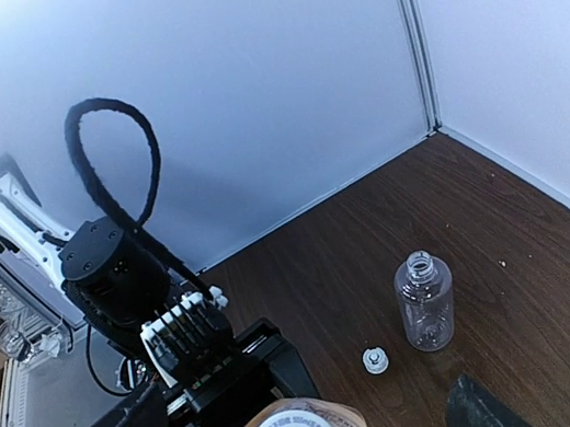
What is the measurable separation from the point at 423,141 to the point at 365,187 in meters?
0.186

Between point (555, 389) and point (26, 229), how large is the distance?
24.89 inches

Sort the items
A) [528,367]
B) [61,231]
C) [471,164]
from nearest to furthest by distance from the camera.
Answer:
[61,231] → [528,367] → [471,164]

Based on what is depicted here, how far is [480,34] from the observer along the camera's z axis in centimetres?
54.5

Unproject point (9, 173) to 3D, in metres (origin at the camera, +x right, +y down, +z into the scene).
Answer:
(-0.314, -0.044, 0.342)

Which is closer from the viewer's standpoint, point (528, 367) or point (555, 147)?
point (528, 367)

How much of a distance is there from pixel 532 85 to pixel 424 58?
0.940 feet

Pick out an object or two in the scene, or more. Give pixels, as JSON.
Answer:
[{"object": "clear bottle", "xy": [424, 301]}]

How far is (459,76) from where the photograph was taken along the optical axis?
663 millimetres

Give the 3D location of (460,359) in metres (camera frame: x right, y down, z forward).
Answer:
(0.234, 0.198, 0.434)

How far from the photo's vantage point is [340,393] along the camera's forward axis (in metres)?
0.471

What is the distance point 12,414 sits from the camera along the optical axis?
627mm

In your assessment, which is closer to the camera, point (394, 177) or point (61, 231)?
point (61, 231)

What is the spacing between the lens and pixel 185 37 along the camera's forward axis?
1.842ft

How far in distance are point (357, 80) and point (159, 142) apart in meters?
0.414

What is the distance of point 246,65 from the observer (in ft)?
2.056

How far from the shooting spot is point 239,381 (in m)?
0.190

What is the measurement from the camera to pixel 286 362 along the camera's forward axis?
0.202 meters
